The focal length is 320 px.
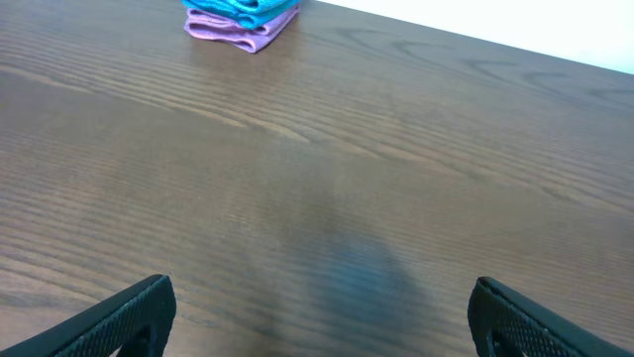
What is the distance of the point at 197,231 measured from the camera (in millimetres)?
239

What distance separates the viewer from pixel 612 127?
0.433m

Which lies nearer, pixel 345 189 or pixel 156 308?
pixel 156 308

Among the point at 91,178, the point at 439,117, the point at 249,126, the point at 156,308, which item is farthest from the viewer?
the point at 439,117

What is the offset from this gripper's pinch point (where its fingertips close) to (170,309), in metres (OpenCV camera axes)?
(-0.043, 0.005, 0.000)

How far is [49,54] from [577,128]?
63.9cm

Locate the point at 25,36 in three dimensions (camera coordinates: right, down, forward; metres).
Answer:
(-0.333, -0.162, 0.361)

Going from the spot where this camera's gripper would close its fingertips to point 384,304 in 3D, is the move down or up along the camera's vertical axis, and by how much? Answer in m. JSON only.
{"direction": "down", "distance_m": 0.054}

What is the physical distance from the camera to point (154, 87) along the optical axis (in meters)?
0.336

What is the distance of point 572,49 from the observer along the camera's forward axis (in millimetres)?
559

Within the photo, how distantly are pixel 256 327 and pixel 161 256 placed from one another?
83 mm

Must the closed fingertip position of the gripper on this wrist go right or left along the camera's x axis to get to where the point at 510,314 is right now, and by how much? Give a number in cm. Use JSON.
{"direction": "right", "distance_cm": 4.6}

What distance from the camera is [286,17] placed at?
18.09 inches

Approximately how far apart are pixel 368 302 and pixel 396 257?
0.149 ft

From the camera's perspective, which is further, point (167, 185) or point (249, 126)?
point (249, 126)

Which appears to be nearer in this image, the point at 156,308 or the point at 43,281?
the point at 156,308

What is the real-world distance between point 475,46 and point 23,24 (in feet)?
2.064

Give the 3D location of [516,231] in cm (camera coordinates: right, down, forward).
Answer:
(17.7, 4.7, 28.6)

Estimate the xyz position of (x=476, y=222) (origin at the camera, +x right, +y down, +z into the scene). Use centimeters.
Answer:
(14.0, 3.9, 28.6)

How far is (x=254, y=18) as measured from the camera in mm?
387

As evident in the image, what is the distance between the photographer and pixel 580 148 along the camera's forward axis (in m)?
0.388

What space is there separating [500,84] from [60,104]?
1.752 ft

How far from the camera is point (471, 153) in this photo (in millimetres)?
348

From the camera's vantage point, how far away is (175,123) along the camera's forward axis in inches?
12.12

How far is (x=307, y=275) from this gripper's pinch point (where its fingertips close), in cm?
14.0

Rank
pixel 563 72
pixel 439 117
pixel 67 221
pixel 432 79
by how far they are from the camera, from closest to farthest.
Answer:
pixel 67 221, pixel 439 117, pixel 432 79, pixel 563 72

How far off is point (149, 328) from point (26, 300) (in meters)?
0.175
